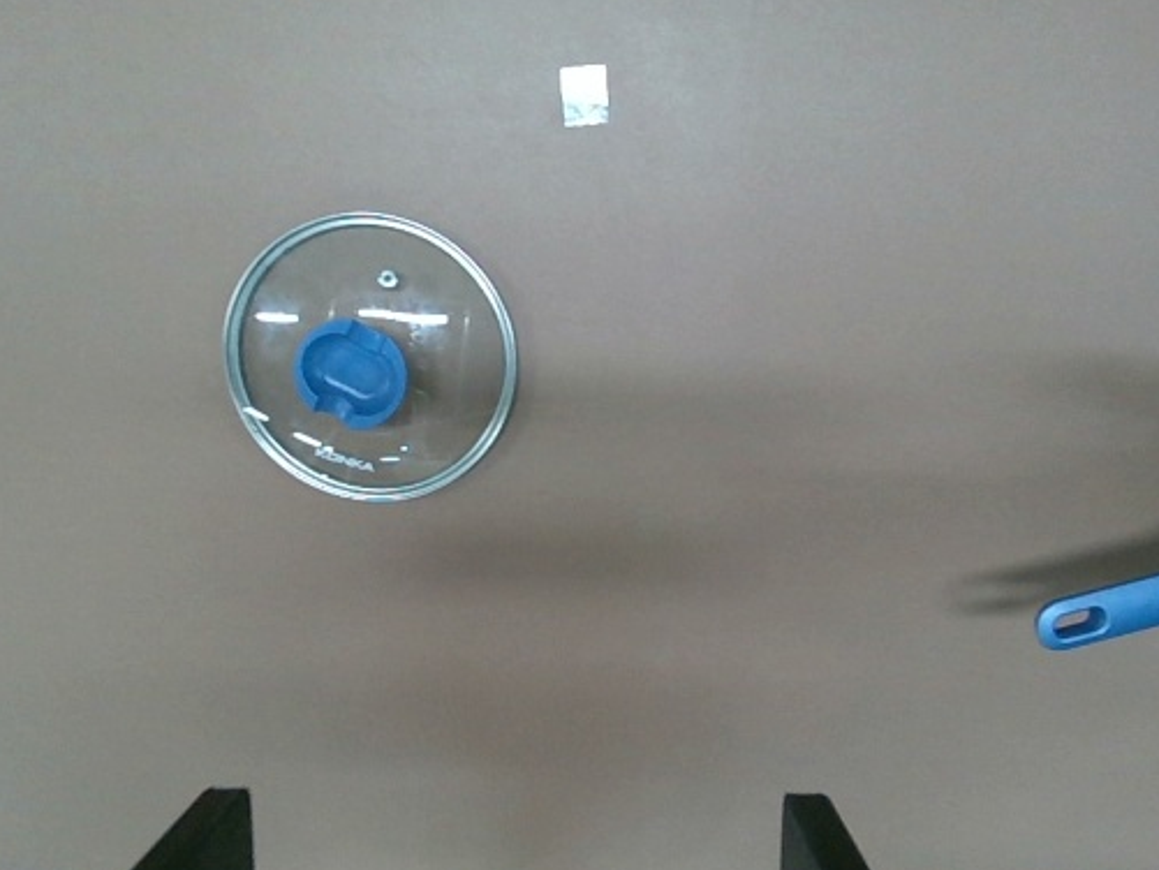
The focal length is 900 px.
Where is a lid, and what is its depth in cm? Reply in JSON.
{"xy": [366, 387], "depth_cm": 48.3}
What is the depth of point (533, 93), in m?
0.49
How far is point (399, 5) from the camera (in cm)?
48.3
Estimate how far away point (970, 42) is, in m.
0.49
